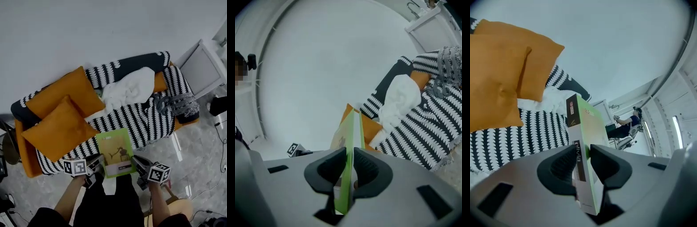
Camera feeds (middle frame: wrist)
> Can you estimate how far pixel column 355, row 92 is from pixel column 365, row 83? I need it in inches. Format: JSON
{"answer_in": 5.5}
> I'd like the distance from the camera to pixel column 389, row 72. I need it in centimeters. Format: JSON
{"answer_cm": 56.7}
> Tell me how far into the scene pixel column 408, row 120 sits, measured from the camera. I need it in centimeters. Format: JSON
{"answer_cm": 40.8}
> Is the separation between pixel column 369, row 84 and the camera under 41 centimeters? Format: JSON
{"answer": false}
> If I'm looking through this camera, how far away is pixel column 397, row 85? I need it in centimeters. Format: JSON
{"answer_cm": 48.7}
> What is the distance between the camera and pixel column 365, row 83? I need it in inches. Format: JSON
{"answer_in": 26.5}
